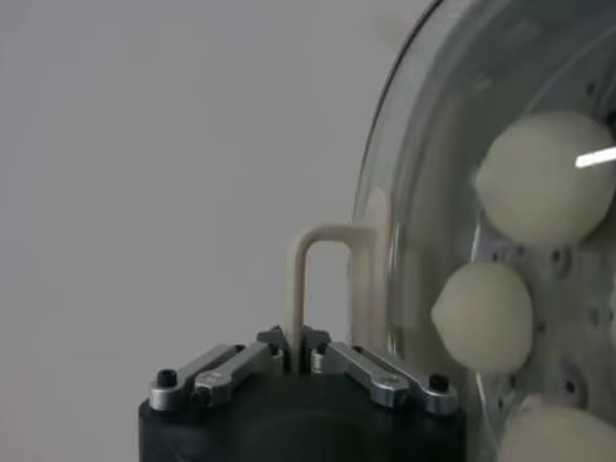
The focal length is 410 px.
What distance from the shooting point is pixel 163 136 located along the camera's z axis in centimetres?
52.7

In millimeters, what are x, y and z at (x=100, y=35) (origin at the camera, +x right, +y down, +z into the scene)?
(-279, -263, 533)

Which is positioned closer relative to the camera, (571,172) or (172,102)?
(571,172)

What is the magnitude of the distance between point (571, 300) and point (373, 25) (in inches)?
18.28

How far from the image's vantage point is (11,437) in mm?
459

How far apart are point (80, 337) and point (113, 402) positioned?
0.290ft

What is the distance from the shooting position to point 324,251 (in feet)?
1.754

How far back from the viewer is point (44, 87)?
20.19 inches

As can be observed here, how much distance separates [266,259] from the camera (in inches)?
20.54

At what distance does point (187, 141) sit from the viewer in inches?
20.86

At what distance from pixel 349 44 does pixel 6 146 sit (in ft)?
1.541

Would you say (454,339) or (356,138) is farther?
(356,138)

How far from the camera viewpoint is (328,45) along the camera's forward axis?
1.850 feet

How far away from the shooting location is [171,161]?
52.5 cm

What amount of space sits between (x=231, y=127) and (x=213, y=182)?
7.7cm

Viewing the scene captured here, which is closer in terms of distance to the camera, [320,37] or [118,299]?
[118,299]

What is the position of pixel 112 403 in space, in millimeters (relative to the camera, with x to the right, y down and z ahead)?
(-236, 208, 476)
